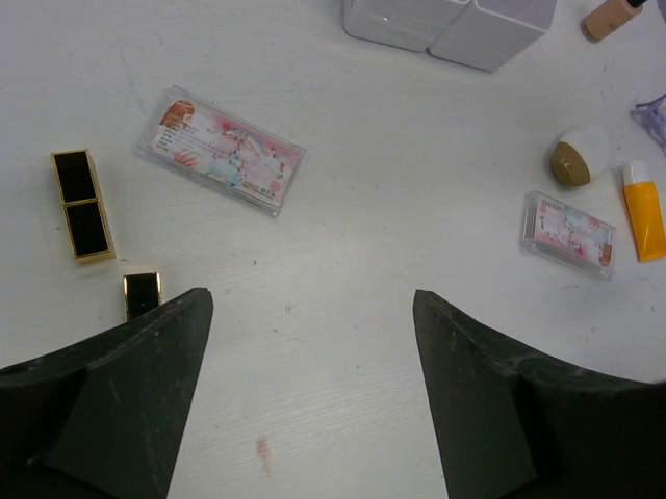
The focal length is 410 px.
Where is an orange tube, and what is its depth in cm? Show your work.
Pixel: (645, 210)
Edge pixels: (632, 162), (656, 258)
Apparent size = √((656 − 632)² + (258 − 162)²) = 99 px
True size ≈ 11.6 cm
Distance from the camera = focal length × true size / apparent size = 410 × 11.6 / 99 = 48.0 cm
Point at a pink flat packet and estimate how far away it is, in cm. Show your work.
Pixel: (220, 150)
Edge pixels: (205, 184), (236, 116)
Apparent size = √((236 − 205)² + (184 − 116)²) = 75 px
True size ≈ 6.2 cm
Distance from the camera = focal length × true size / apparent size = 410 × 6.2 / 75 = 33.9 cm
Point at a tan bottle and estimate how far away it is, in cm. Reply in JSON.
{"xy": [614, 16], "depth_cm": 48.8}
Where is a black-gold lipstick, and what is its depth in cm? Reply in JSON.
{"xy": [81, 204], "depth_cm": 27.0}
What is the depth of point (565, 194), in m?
0.452
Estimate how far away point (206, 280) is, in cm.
30.9
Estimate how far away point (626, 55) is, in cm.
54.1
